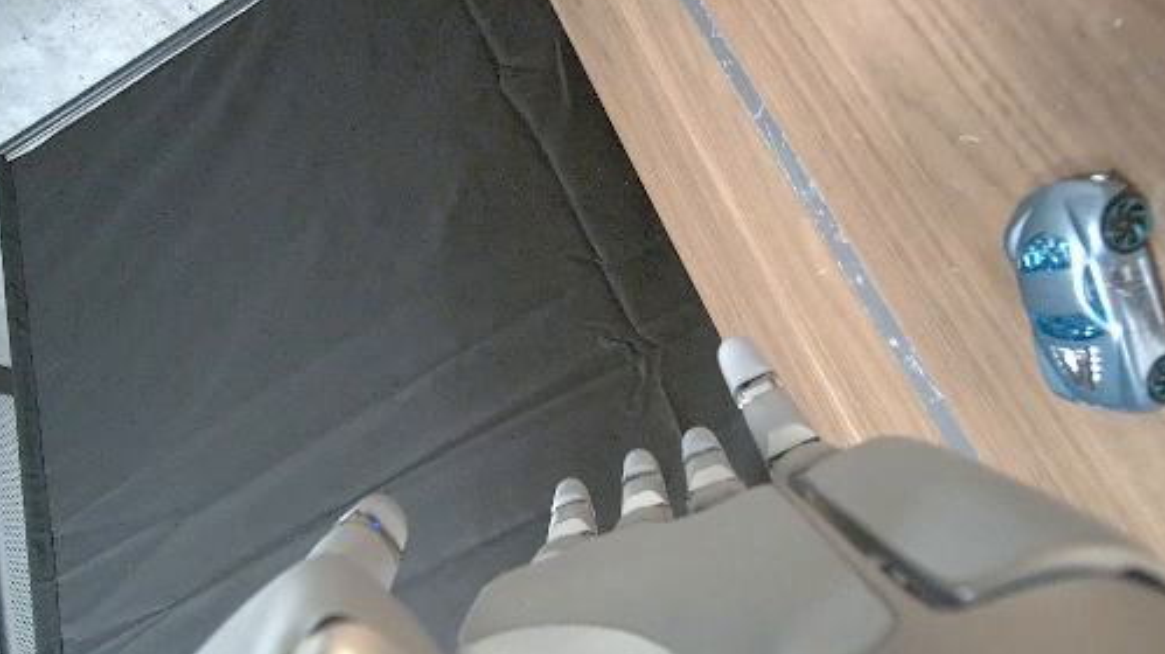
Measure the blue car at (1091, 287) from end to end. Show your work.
Real size ~ 6.9 cm
Edge pixels: (1066, 180), (1121, 409)
Size in pixels = sqrt((1121 - 1066)**2 + (409 - 180)**2) = 236 px
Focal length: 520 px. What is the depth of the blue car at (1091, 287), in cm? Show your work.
Distance = focal length * real size / size in pixels = 520 * 6.9 / 236 = 15.2 cm
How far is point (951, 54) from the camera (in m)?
0.190
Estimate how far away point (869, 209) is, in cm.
26.3
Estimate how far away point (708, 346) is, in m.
0.600
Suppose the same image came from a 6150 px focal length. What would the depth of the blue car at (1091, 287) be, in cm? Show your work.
Distance = focal length * real size / size in pixels = 6150 * 6.9 / 236 = 179.8 cm
